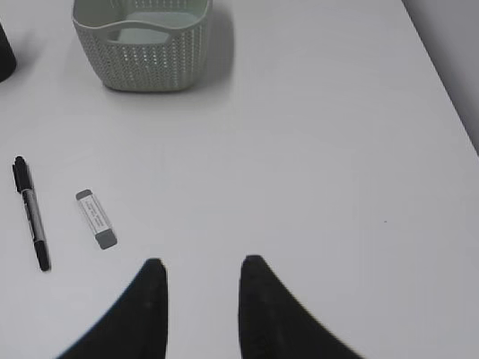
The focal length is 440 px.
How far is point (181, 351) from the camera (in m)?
0.332
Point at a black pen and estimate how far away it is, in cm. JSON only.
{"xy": [24, 188], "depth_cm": 42.3}
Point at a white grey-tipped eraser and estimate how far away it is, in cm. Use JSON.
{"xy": [98, 222], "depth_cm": 39.4}
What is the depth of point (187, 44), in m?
0.462
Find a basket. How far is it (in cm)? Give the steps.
Pixel: (144, 45)
Edges: (82, 45), (207, 45)
Size in pixels = 207 - 82 = 125 px
Real size: about 13.5 cm
Depth = focal length * real size / size in pixels = 440 * 13.5 / 125 = 47.5 cm
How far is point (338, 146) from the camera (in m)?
0.453
